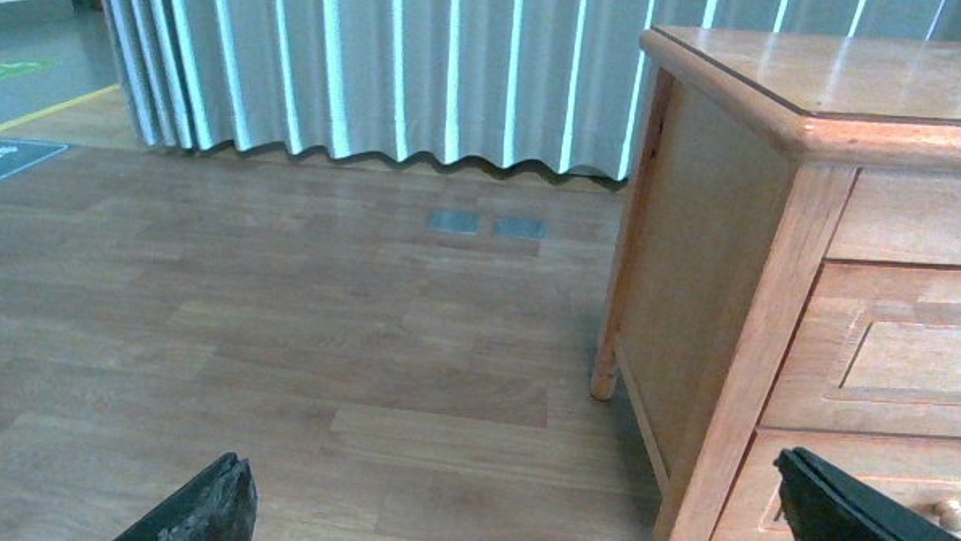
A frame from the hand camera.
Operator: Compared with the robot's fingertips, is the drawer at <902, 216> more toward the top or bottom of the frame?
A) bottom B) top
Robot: B)
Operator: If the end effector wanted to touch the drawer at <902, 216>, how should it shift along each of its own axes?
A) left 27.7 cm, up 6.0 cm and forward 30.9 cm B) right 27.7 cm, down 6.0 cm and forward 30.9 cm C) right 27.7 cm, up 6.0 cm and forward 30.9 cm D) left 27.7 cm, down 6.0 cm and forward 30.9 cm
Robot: B)
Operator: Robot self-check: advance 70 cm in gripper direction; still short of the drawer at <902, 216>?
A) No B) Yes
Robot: A)
